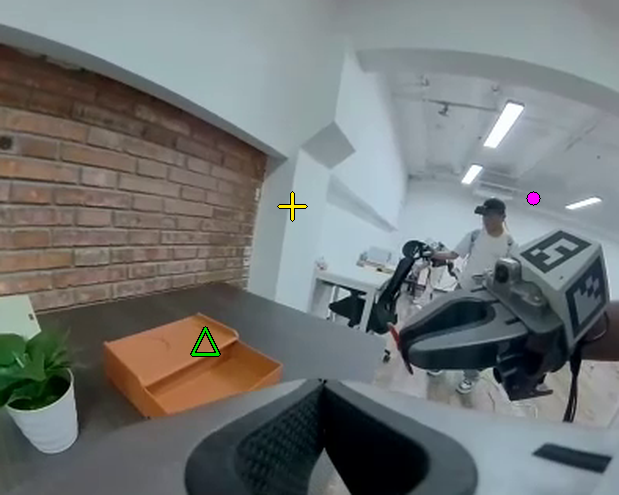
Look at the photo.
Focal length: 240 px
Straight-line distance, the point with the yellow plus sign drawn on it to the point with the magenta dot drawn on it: 5.87m.
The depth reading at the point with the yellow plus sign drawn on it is 1.31m.
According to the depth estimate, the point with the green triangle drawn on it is 0.48m from the camera.
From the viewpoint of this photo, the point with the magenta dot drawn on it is 4.05m away.
